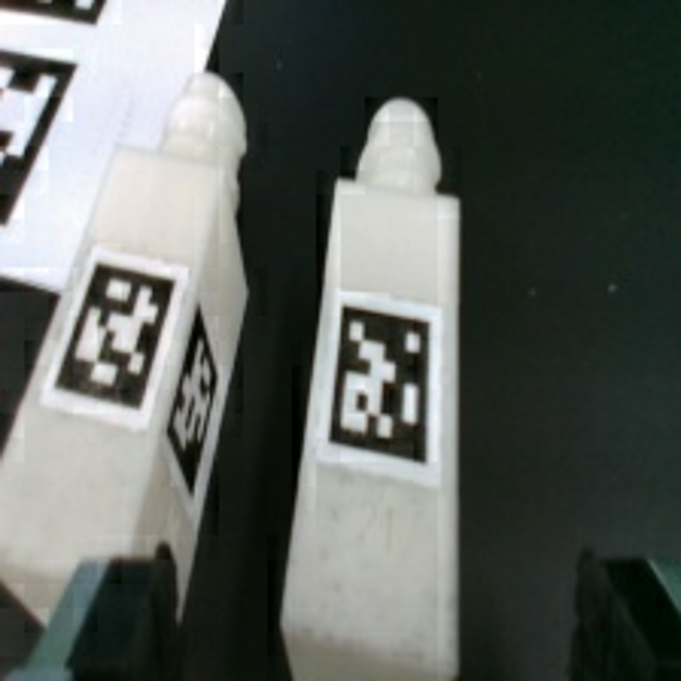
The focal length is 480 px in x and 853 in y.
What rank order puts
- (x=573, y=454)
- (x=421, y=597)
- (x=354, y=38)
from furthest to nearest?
(x=354, y=38)
(x=573, y=454)
(x=421, y=597)

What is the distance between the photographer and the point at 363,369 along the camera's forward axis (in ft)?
0.324

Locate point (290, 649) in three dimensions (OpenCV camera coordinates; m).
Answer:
(-0.010, 0.031, 0.084)

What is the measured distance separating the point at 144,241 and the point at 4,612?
6.2 centimetres

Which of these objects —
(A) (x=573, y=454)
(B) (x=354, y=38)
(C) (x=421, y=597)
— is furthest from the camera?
(B) (x=354, y=38)

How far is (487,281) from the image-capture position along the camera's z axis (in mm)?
148

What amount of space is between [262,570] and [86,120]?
11.9 centimetres

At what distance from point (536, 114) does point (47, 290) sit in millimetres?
166

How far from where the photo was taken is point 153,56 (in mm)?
185

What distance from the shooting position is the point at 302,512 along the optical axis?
3.49 inches

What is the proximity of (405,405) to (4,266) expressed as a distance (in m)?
0.134

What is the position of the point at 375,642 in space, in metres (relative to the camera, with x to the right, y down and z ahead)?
(0.005, 0.029, 0.080)

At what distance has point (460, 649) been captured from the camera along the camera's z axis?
0.112 m

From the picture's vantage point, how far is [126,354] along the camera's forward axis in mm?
102

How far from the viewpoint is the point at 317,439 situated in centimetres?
9.3

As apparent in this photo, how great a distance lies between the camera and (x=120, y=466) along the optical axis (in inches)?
3.67

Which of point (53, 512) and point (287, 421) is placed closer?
point (53, 512)

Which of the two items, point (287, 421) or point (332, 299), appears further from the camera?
point (287, 421)

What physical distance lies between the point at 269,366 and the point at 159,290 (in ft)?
0.124

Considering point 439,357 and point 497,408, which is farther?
point 497,408

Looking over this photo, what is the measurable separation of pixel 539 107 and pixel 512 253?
42 mm

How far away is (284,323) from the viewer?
0.143 metres

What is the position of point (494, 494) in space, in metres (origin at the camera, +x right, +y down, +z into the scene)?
(0.038, 0.023, 0.124)
